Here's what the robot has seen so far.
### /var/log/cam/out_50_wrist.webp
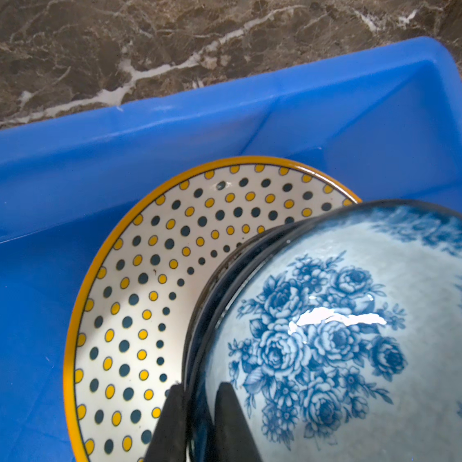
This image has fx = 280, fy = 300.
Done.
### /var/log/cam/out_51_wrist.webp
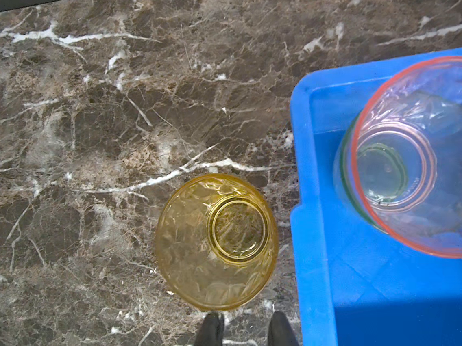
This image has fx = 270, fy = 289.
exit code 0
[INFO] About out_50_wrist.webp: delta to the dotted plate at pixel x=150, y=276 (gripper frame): Left by 0.027 meters, up by 0.001 meters and forward by 0.075 meters
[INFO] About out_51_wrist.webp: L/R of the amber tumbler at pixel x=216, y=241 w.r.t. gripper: Left
